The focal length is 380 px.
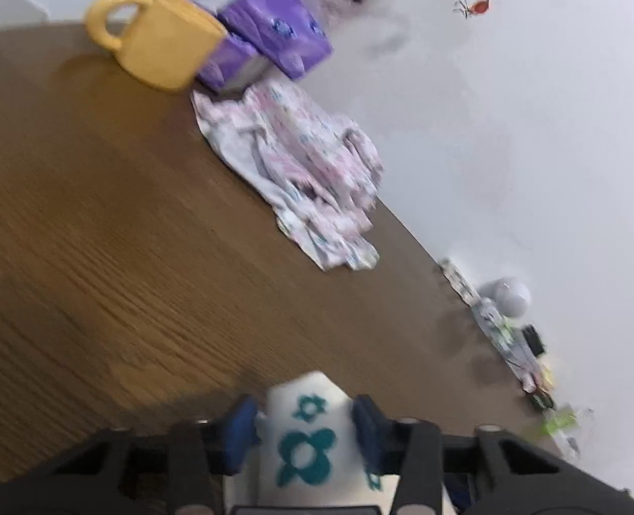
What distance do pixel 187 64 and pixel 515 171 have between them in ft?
1.963

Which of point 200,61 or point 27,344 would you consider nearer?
point 27,344

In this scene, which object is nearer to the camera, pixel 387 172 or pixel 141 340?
pixel 141 340

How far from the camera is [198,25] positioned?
0.293m

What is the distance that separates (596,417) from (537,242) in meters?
0.767

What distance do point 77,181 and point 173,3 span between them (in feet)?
0.816

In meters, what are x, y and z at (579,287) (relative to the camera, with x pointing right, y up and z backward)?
(0.624, -0.045, -0.738)

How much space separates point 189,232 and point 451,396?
0.329 metres

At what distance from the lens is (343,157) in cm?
42.4

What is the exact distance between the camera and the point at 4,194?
136 millimetres

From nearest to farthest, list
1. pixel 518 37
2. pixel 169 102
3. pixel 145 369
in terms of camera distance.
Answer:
pixel 145 369 → pixel 169 102 → pixel 518 37

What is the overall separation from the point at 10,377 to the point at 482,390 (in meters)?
0.561

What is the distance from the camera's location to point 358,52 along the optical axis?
586mm

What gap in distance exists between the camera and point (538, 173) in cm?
64.0

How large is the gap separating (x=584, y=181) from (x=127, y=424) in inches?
32.96

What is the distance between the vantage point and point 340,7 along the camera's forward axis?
18.44 inches

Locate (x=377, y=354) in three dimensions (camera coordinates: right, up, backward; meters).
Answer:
(0.052, -0.082, -0.311)

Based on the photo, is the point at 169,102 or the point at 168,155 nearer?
the point at 168,155

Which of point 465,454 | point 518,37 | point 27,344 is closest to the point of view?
point 465,454

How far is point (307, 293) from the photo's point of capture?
0.288 metres

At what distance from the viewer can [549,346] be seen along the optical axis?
82.7 centimetres

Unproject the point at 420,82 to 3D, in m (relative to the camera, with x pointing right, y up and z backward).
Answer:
(0.180, 0.313, -0.599)

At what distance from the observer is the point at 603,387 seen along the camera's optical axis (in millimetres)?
866
